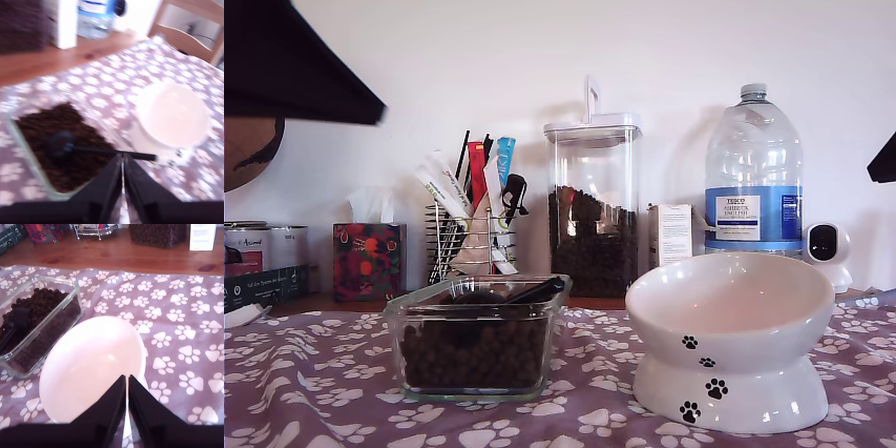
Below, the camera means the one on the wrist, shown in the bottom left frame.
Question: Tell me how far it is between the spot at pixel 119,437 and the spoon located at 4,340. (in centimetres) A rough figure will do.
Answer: Around 26 centimetres.

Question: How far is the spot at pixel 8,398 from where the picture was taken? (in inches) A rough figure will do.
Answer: Close to 12 inches.

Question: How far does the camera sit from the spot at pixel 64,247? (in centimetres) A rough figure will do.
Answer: It's 67 centimetres away.

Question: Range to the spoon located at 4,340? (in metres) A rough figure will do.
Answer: The depth is 0.30 metres.

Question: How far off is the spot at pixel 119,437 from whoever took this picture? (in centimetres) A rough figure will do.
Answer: That's 10 centimetres.

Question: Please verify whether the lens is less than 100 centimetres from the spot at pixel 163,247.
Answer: Yep.

